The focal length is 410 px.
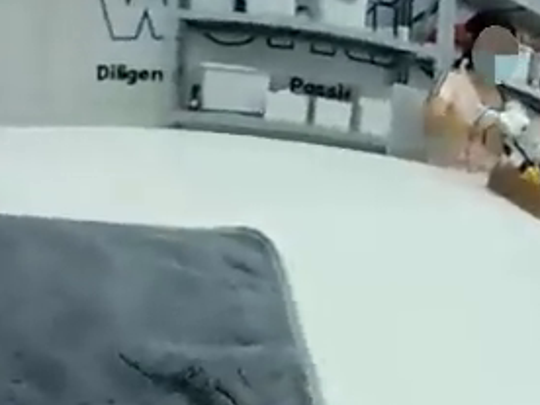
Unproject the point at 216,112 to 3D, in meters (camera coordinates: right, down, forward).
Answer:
(-0.288, -0.513, 2.313)

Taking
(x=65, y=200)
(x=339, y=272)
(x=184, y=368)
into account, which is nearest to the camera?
(x=184, y=368)

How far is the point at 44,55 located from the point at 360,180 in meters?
2.583

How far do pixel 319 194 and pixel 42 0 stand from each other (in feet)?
8.956

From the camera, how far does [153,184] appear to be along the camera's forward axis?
1.700 feet

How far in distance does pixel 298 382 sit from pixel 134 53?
2770 mm

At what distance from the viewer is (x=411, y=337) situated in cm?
25.9

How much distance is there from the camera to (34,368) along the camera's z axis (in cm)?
16.3

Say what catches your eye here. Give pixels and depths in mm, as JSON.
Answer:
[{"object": "table", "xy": [488, 317], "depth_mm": 303}]

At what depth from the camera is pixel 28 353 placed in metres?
0.173

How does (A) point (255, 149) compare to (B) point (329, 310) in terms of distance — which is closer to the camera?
(B) point (329, 310)

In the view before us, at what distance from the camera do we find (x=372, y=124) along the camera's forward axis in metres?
2.514

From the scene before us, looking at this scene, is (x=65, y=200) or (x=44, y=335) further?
(x=65, y=200)

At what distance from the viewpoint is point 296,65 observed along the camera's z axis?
272.2cm

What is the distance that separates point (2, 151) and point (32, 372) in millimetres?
651

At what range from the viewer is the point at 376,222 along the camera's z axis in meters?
0.503

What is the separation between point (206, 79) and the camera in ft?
7.561

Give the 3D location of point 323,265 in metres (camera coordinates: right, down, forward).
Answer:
(0.047, 0.052, 0.351)
